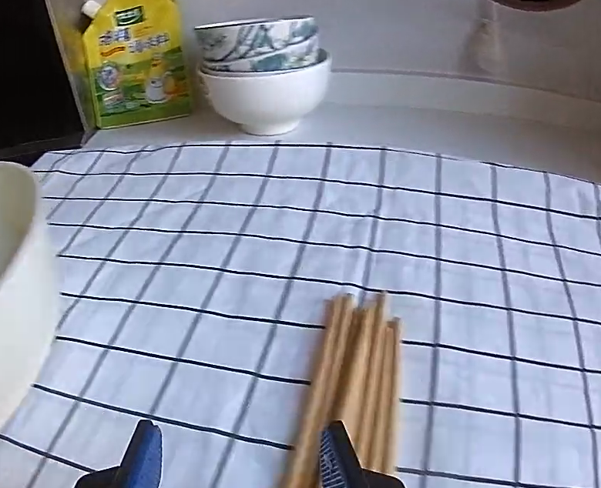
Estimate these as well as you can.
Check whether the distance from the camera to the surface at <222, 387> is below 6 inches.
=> no
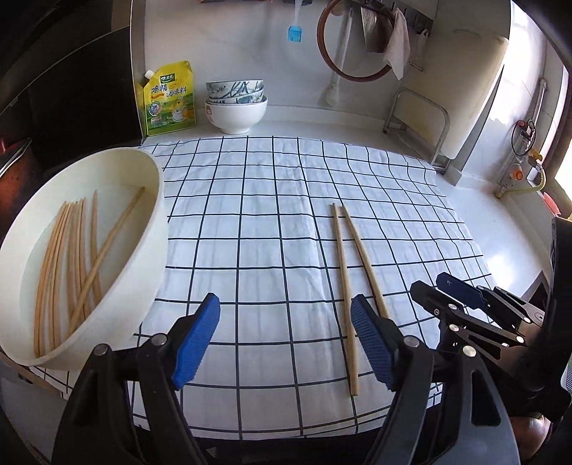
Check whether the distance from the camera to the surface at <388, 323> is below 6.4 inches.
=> yes
